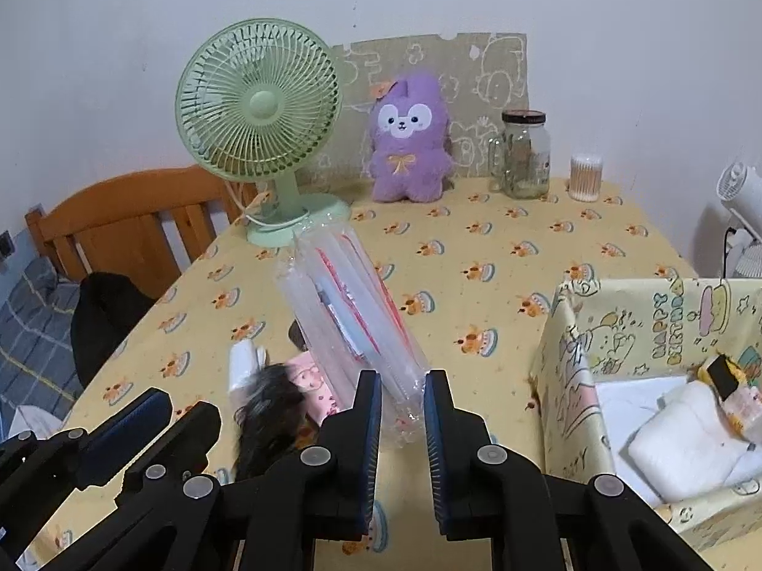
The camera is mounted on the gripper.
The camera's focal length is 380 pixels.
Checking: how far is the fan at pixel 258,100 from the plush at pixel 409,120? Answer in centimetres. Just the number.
26.4

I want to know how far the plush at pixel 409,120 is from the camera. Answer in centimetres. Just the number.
56.9

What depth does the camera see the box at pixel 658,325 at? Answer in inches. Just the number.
8.4

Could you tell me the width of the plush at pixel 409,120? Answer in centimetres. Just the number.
12.5

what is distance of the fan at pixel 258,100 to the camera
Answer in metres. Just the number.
0.382

